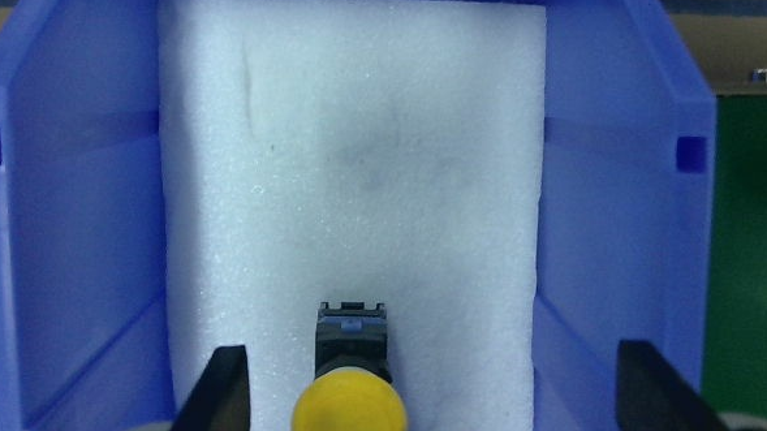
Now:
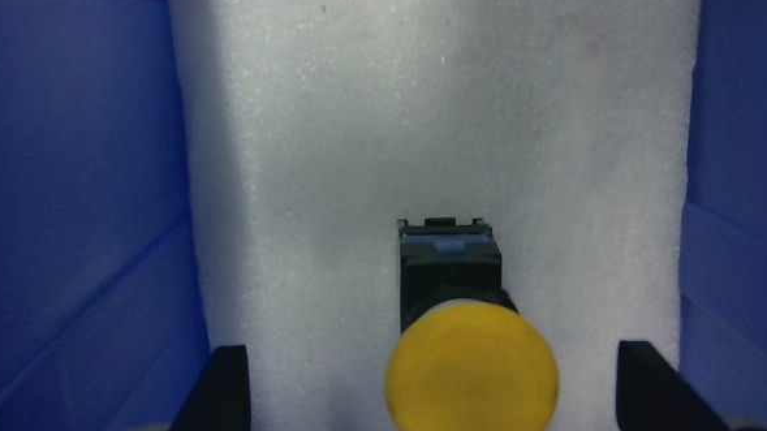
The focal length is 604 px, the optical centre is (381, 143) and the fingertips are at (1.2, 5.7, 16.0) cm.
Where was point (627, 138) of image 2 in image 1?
[491, 247]
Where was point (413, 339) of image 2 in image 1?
[309, 392]
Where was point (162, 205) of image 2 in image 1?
[145, 286]
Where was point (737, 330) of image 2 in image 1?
[561, 395]
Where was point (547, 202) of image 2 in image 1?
[433, 293]
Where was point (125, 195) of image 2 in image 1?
[121, 282]
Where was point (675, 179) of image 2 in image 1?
[527, 278]
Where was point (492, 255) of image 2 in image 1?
[381, 334]
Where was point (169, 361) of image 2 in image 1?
[144, 405]
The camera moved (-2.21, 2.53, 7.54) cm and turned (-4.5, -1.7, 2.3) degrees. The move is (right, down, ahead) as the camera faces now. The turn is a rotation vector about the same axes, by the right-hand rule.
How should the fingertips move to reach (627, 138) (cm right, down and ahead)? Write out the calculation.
Match in image 1: (491, 247)
Lens distortion: small
With the camera's turn undone = (491, 247) rotated by (4.5, 1.7, -2.3) degrees = (512, 194)
Disparity in x = 512 - 627 = -115 px
Pixels from centre = 512 - 381 = 131 px
Depth = (focal length * move right - pixels from centre * move ahead) / disparity = (604 * (-2.21) - 131 * 7.54) / (-115) = (-1334.84 - 987.74) / (-115) = -2322.58 / (-115) = 20.2 cm
Right of the camera = (x - centre x) * depth / focal length = (627 - 381) * 20.2 / 604 = 8.2 cm
Down from the camera = (y - centre y) * depth / focal length = (138 - 143) * 20.2 / 604 = -0.2 cm
Offset = (right, down, depth) - fingertips = (8.2, -0.2, 20.2) - (1.2, 5.7, 16.0) = (7.0, -5.9, 4.2) cm
If I closed now, would that point be between the fingertips? no
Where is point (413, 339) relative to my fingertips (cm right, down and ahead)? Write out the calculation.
Match in image 1: (309, 392)
Lens distortion: small
With the camera's turn undone = (309, 392) rotated by (4.5, 1.7, -2.3) degrees = (338, 340)
Disparity in x = 338 - 413 = -75 px
Pixels from centre = 338 - 381 = -43 px
Depth = (focal length * move right - pixels from centre * move ahead) / disparity = (604 * (-2.21) - (-43) * 7.54) / (-75) = (-1334.84 - (-324.22)) / (-75) = -1010.62 / (-75) = 13.5 cm
Right of the camera = (x - centre x) * depth / focal length = (413 - 381) * 13.5 / 604 = 0.7 cm
Down from the camera = (y - centre y) * depth / focal length = (339 - 143) * 13.5 / 604 = 4.4 cm
Offset = (right, down, depth) - fingertips = (0.7, 4.4, 13.5) - (1.2, 5.7, 16.0) = (-0.5, -1.3, -2.5) cm
If I closed now, would that point be between the fingertips? maybe
